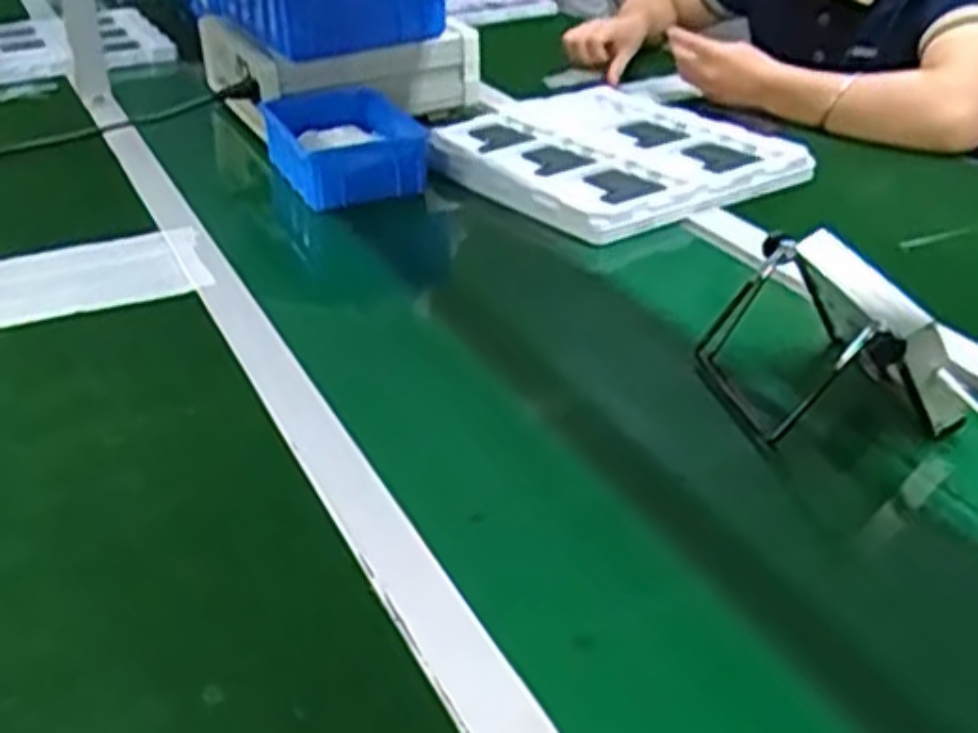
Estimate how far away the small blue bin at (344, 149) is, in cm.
117.5
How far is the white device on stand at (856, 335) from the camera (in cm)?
72.1
